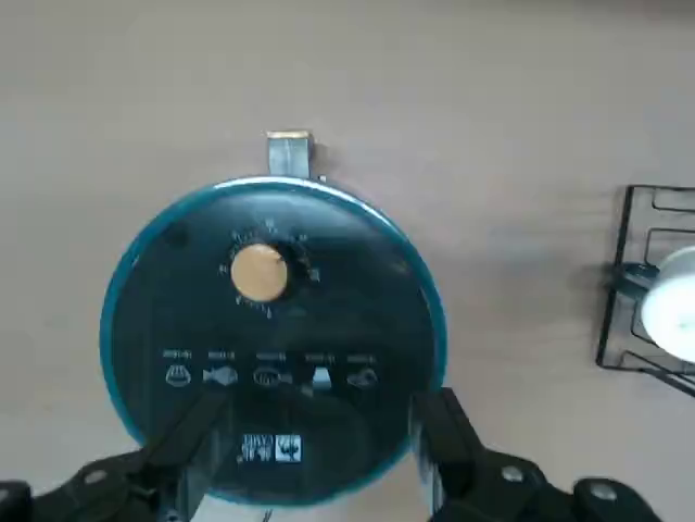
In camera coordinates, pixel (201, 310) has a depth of 246 mm.
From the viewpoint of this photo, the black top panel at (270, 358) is 250 mm away.
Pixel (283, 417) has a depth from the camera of 257 mm.
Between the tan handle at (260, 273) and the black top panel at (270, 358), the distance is 58 mm.
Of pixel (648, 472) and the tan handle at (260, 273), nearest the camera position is the tan handle at (260, 273).
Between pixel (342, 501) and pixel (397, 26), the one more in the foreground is pixel (397, 26).
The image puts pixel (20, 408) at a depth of 534 mm.
